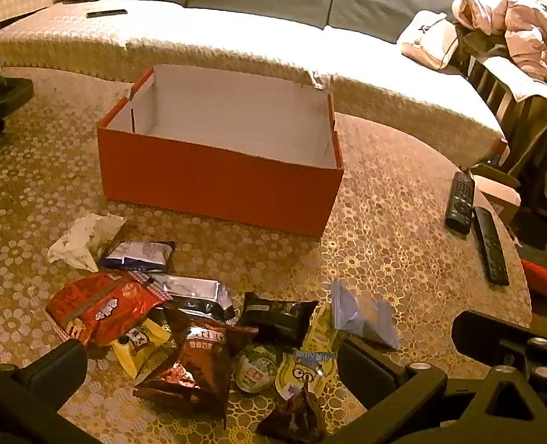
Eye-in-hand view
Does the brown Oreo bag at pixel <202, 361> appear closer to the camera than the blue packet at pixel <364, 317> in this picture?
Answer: yes
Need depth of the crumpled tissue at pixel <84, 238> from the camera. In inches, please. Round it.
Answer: 14 in.
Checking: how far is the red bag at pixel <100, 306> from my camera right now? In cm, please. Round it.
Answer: Its depth is about 30 cm.
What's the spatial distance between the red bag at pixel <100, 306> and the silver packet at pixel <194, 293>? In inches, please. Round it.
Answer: I'd say 4 in.
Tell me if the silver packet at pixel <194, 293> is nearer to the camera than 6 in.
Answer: no
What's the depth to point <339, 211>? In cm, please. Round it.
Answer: About 54 cm from the camera.
